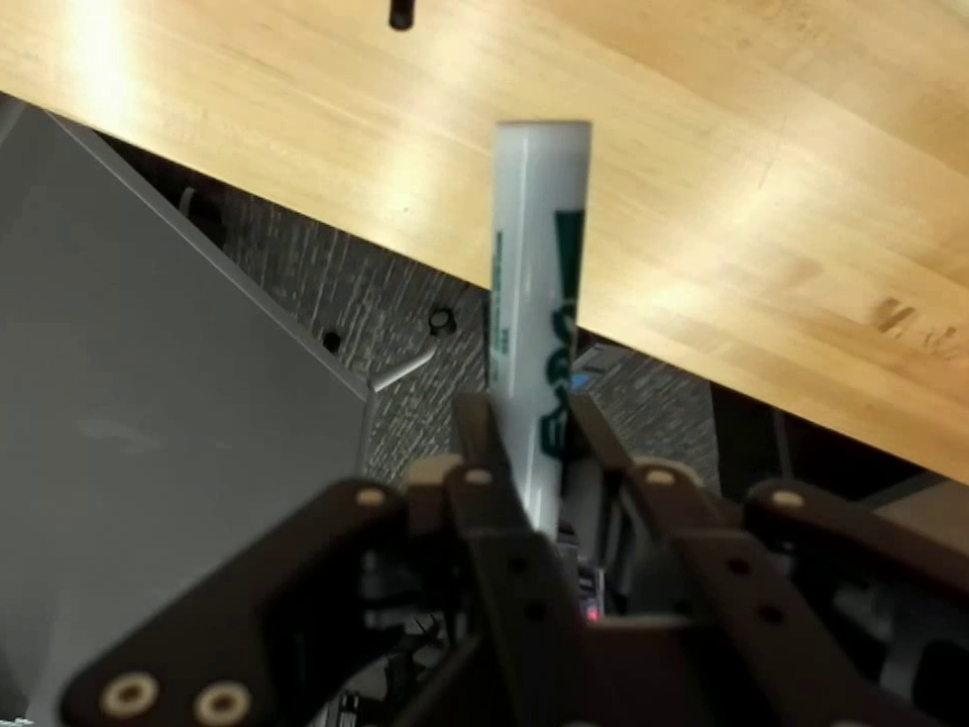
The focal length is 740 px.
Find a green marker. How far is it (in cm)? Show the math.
Location: (538, 243)
Edge pixels: (490, 324), (575, 330)
Apparent size = sqrt((575 - 490)^2 + (330 - 324)^2) = 85 px
True size ≈ 1.7 cm
Distance from the camera = focal length * true size / apparent size = 740 * 1.7 / 85 = 14.8 cm
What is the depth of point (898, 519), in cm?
120.1
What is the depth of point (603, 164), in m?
0.390
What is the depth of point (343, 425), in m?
1.800
